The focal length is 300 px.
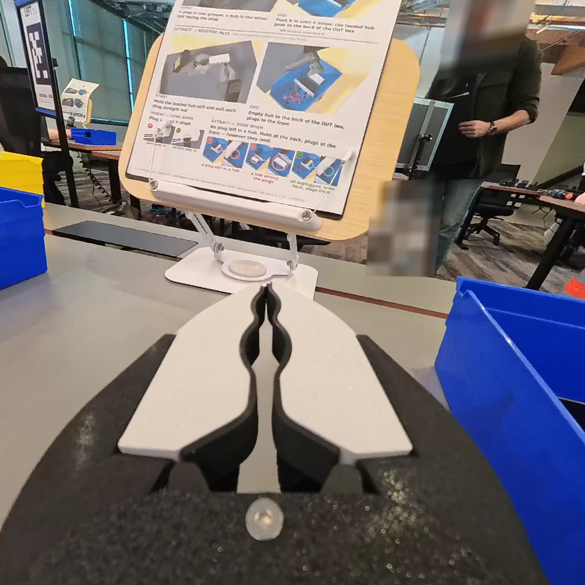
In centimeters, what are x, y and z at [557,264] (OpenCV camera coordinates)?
(320.2, -32.0, 404.5)

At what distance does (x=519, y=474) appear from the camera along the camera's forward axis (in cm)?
17.9

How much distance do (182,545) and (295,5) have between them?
0.521 meters

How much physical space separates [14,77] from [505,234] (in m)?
6.088

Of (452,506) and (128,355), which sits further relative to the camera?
(128,355)

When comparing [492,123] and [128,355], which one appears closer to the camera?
[128,355]

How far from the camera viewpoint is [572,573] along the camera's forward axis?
13.3cm

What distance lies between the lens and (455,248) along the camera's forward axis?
13.016 feet

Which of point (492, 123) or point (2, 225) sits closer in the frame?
point (2, 225)

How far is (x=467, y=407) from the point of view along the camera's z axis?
10.11 inches

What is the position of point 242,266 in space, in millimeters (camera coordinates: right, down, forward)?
(-87, -41, 497)

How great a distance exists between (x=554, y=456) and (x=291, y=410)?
6.35 inches

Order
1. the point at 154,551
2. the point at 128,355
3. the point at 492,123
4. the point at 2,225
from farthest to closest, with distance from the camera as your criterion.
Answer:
the point at 492,123, the point at 2,225, the point at 128,355, the point at 154,551

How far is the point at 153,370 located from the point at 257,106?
1.257ft

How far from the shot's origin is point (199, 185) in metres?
0.373

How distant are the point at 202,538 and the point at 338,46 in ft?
1.518

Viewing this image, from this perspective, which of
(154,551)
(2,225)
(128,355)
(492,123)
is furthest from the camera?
(492,123)

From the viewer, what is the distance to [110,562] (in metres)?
0.040

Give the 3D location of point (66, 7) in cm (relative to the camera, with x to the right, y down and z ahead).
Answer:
(-369.8, -459.7, 490.4)

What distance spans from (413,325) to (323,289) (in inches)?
5.65

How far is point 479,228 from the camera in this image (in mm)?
4594

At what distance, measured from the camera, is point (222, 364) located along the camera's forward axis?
0.268 ft

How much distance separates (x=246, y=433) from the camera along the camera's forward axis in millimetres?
68
